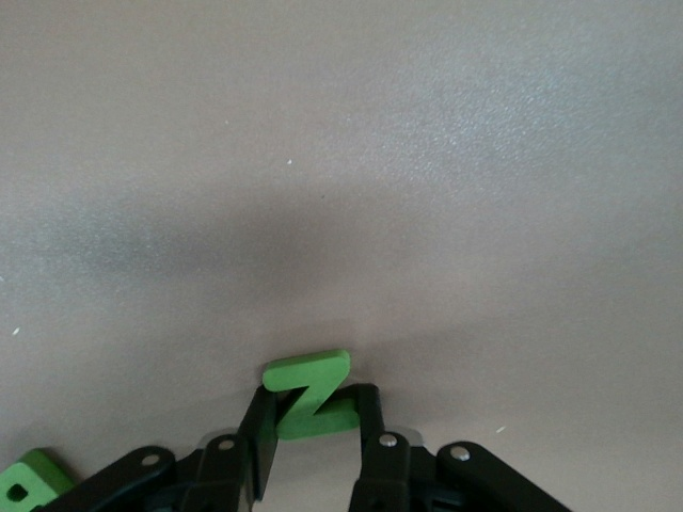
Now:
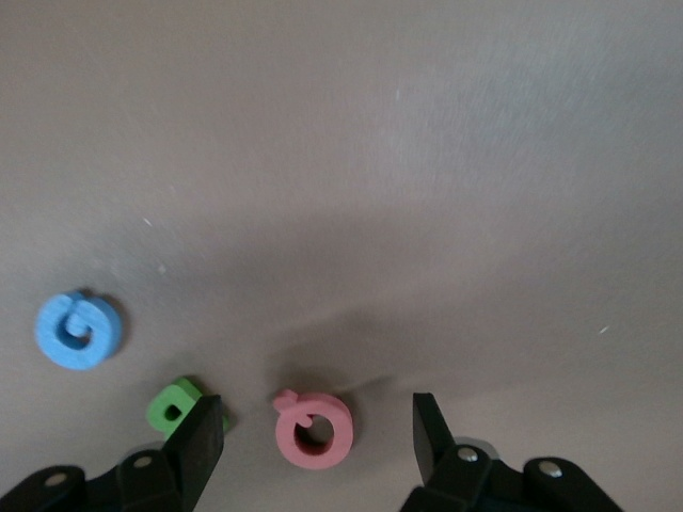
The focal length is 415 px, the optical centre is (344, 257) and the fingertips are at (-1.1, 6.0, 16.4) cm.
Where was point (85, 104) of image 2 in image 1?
out of view
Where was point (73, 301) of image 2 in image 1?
out of view
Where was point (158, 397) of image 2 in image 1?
[2, 476]
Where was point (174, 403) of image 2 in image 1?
[20, 482]
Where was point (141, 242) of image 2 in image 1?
out of view
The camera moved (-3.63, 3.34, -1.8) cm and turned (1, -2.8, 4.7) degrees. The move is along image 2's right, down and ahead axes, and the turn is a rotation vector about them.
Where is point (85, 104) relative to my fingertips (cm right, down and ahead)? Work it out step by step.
Match in image 1: out of view, so can't triangulate
Depth ≈ 16.4 cm
Right of the camera ≈ -10.4 cm
Down from the camera ≈ -6.2 cm
Offset = (right, down, depth) − fingertips = (-10.4, -6.2, 16.4) − (-1.1, 6.0, 16.4) = (-9.3, -12.2, 0.0) cm
If I closed now, would that point be between the fingertips? no
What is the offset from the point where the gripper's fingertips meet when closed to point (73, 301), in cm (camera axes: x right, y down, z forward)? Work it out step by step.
Match in image 1: out of view, so can't triangulate
Depth ≈ 16.9 cm
Right of the camera ≈ -11.2 cm
Down from the camera ≈ 1.8 cm
Offset = (right, down, depth) − fingertips = (-11.2, 1.8, 16.9) − (-1.1, 6.0, 16.4) = (-10.1, -4.2, 0.5) cm
If I closed now, would that point be between the fingertips? no
